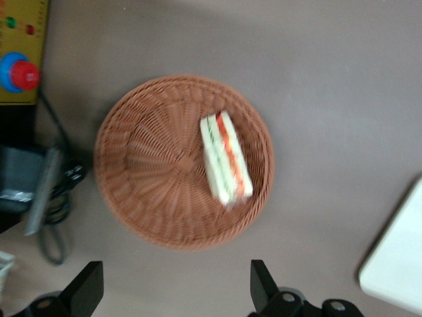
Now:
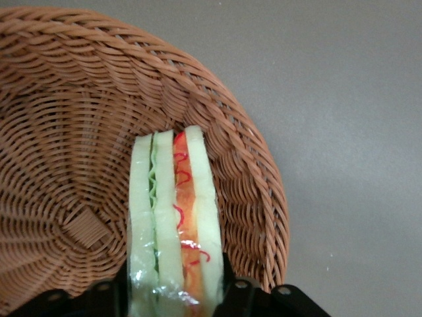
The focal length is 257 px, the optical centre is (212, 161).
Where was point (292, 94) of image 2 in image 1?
[270, 89]
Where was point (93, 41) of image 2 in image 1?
[188, 85]
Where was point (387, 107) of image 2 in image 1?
[318, 89]
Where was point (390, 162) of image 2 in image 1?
[324, 115]
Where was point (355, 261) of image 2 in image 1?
[314, 168]
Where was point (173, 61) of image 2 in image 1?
[219, 88]
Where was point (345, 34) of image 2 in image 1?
[292, 57]
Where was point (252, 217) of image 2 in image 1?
[257, 147]
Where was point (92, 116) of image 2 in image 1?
[180, 113]
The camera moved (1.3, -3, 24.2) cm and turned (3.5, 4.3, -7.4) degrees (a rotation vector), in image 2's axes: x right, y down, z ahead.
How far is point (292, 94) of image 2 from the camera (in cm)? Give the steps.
In image 1: (270, 89)
Lens distortion: small
With the camera's turn undone = (270, 89) rotated by (-3.5, -4.3, 7.4) degrees = (257, 113)
Disparity in x = 257 - 292 = -35 px
Pixels from centre = 257 - 212 = 45 px
Depth = (focal length * move right - pixels from centre * move ahead) / disparity = (257 * 1.3 - 45 * 24.2) / (-35) = (334.1 - 1089) / (-35) = -754.9 / (-35) = 21.6 cm
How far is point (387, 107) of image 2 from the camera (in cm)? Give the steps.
In image 1: (318, 89)
Lens distortion: small
With the camera's turn undone = (318, 89) rotated by (-3.5, -4.3, 7.4) degrees = (302, 120)
Disparity in x = 302 - 387 = -85 px
Pixels from centre = 302 - 212 = 90 px
Depth = (focal length * move right - pixels from centre * move ahead) / disparity = (257 * 1.3 - 90 * 24.2) / (-85) = (334.1 - 2178) / (-85) = -1843.9 / (-85) = 21.7 cm
